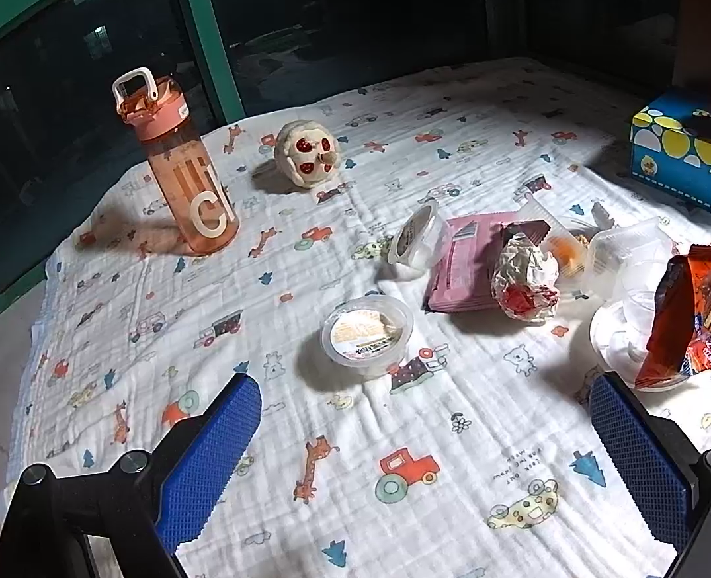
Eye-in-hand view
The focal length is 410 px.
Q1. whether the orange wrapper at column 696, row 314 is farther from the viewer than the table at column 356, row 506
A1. no

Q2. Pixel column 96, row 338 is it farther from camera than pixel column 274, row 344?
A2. yes

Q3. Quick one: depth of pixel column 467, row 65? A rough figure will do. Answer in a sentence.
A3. The depth at pixel column 467, row 65 is 721 mm.

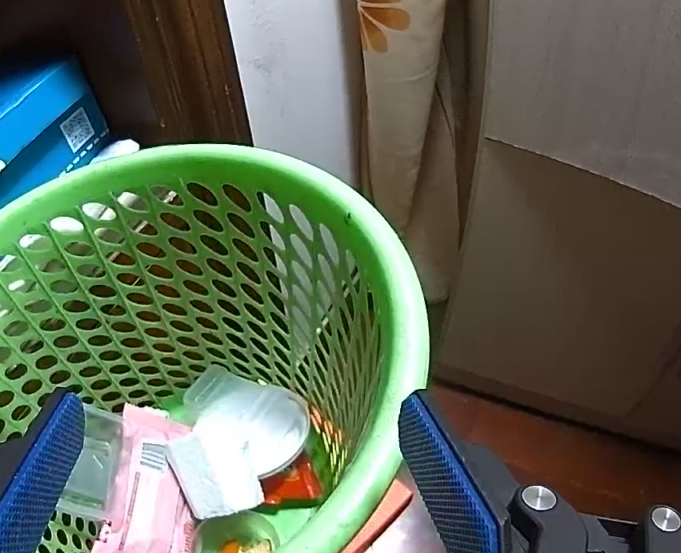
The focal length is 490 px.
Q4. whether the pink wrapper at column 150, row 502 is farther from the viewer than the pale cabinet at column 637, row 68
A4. no

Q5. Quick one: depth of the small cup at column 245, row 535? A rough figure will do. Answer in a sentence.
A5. The depth at the small cup at column 245, row 535 is 335 mm.

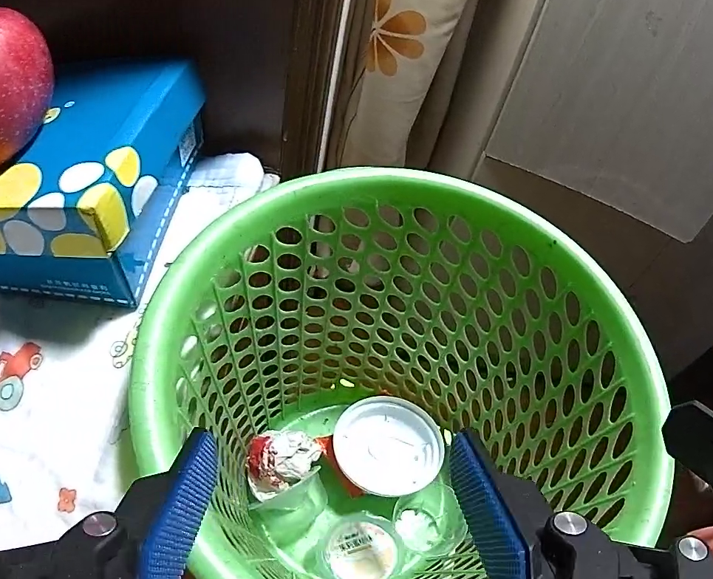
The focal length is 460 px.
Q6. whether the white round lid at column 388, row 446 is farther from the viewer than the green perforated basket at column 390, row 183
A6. yes

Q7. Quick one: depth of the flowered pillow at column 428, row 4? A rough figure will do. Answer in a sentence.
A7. The depth at the flowered pillow at column 428, row 4 is 480 mm.

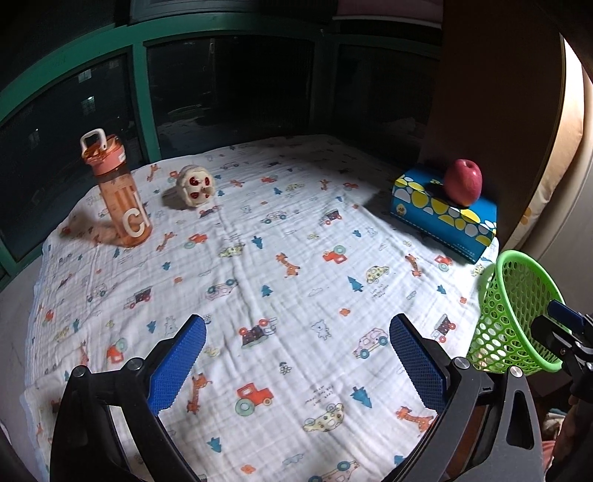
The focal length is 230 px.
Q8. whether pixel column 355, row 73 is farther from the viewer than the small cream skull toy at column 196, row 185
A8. yes

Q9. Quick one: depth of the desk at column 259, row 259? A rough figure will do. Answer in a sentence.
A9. The depth at the desk at column 259, row 259 is 357 mm.

